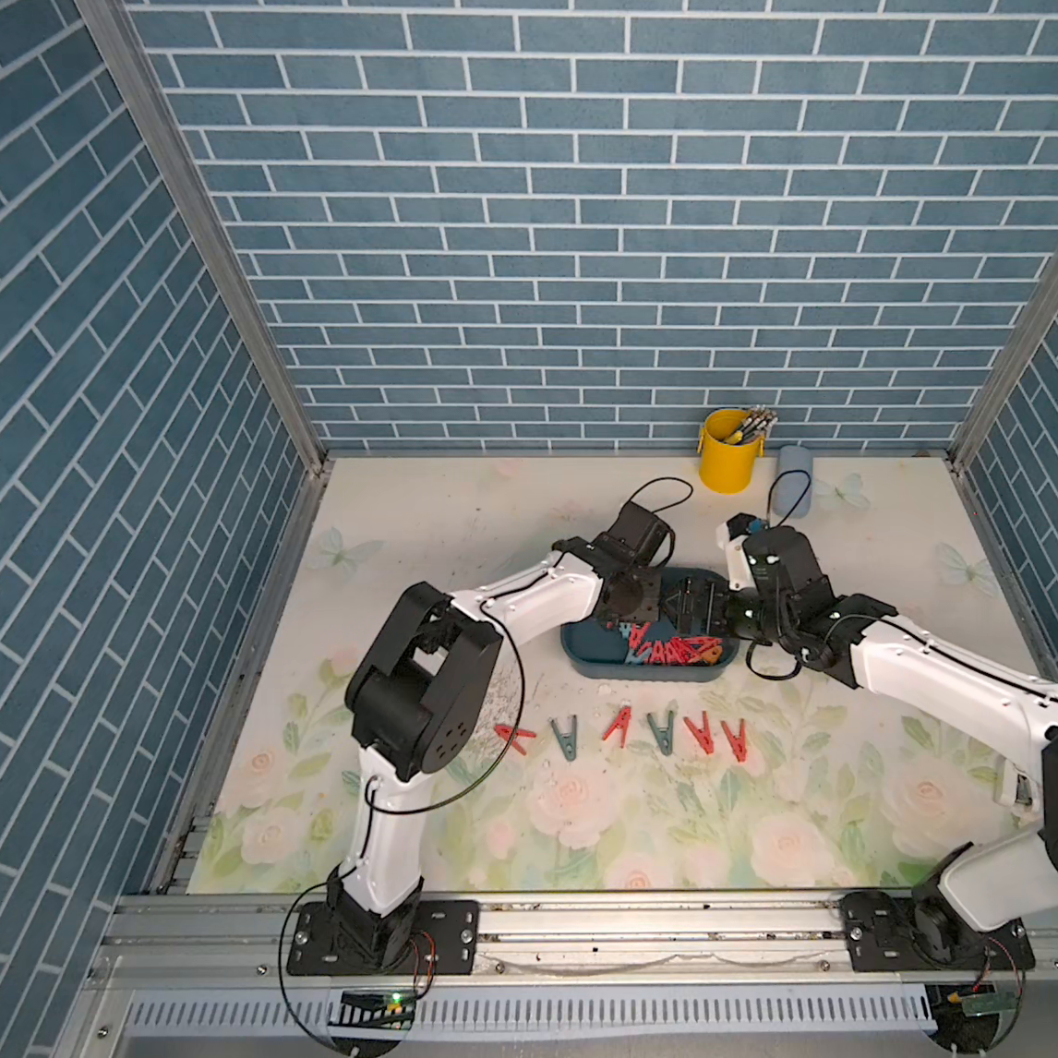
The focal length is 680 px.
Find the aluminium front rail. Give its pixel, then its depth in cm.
(141, 943), 76.1 cm
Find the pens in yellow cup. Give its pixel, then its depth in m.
(754, 427), 1.054 m
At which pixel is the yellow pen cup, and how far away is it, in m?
(727, 464), 1.148 m
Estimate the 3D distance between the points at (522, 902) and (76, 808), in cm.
48.4
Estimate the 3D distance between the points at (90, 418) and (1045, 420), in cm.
127.6
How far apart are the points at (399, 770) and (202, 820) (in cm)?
50.1
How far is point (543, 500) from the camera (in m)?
1.17
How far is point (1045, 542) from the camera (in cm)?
105.0
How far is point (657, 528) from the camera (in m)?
0.80
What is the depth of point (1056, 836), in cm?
46.6
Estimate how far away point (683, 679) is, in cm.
94.4
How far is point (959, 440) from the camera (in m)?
1.24
